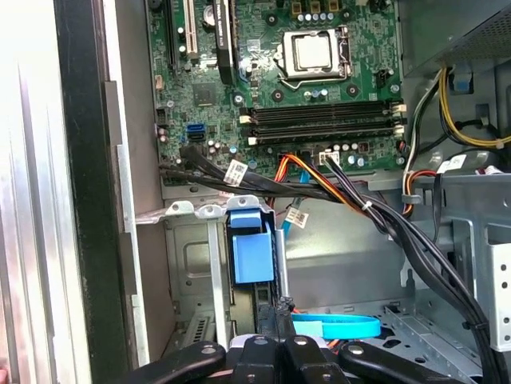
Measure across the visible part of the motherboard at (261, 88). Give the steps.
Real span ≈ 24.4 cm
Edge pixels: (154, 88), (399, 88)
Span in the image = 399 - 154 = 245 px
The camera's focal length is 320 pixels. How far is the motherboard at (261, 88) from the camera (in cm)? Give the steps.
Depth = focal length × real span / span in the image = 320 × 24.4 / 245 = 31.9 cm
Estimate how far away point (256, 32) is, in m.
0.311
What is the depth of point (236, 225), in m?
0.170
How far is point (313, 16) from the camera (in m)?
0.311
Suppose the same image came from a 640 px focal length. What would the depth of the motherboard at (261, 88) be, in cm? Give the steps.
Depth = focal length × real span / span in the image = 640 × 24.4 / 245 = 63.7 cm
